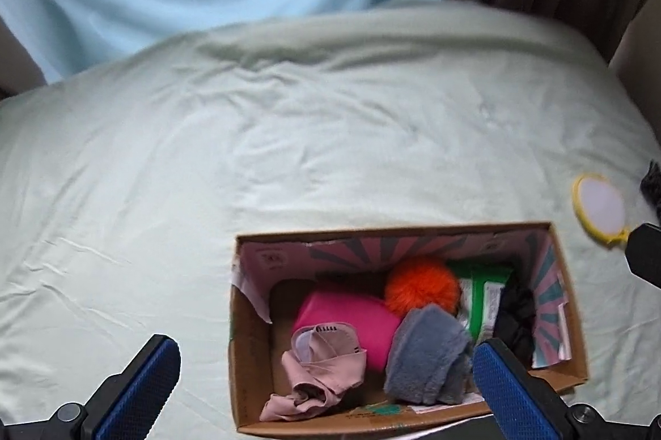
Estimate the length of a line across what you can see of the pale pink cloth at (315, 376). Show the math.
True size ~ 6.7 cm
Edge pixels: (281, 364), (351, 390)
Size in the image = sqrt((351 - 281)**2 + (390 - 364)**2) = 75 px
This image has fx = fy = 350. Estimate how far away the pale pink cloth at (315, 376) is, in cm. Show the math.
Depth = focal length * true size / size in the image = 350 * 6.7 / 75 = 31.3 cm
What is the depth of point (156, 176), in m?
0.45
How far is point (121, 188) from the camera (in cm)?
44.3
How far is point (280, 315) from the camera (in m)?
0.36
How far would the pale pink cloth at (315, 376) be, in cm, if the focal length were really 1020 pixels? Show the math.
Depth = focal length * true size / size in the image = 1020 * 6.7 / 75 = 91.1 cm
